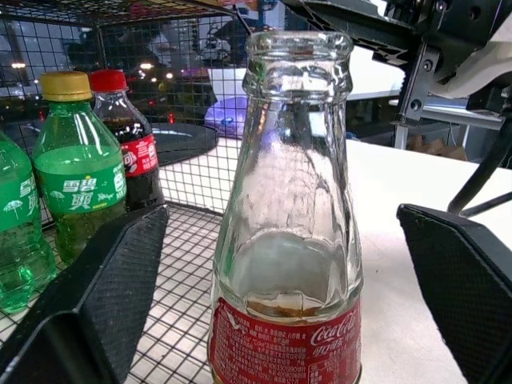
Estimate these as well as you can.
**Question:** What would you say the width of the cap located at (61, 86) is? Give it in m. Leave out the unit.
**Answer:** 0.020

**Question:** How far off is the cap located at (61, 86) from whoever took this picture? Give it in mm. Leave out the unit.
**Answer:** 212

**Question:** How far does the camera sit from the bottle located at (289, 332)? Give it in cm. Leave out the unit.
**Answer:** 9.4

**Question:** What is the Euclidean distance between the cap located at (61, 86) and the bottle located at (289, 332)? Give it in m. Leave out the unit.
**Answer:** 0.216

